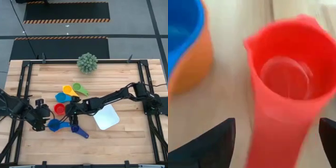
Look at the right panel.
How much should the hand move in the plane normal to the approach direction to point right at the red measuring cup near (294,78)? I need it in m.
right by 0.017, up by 0.012

Is the red measuring cup near (294,78) beyond where the jaws end up after a 0.046 m advance along their pointing direction? Write 1 for yes and 0 for no.
1

